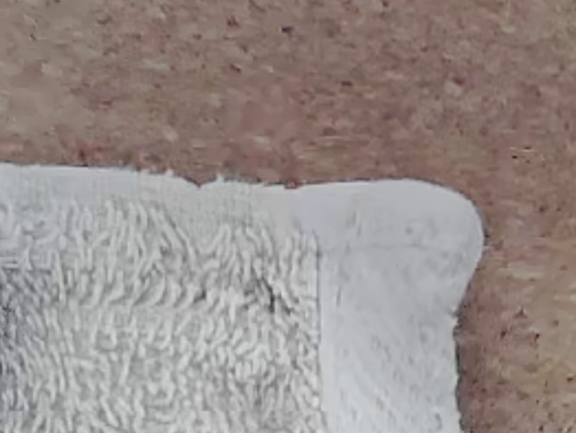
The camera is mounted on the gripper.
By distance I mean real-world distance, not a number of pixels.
If I drew a straight line from the spot at (148, 418) to the spot at (282, 256), how long would it be?
=> 2.3 centimeters
I need to know: is the spot at (489, 150) over 10 centimeters from the camera? Return a boolean.
=> true
Let me know the depth of the towel at pixel (174, 383). If something is missing from the image, reply 'skip'.
=> 12.7 centimeters
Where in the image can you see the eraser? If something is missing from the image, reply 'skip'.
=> skip
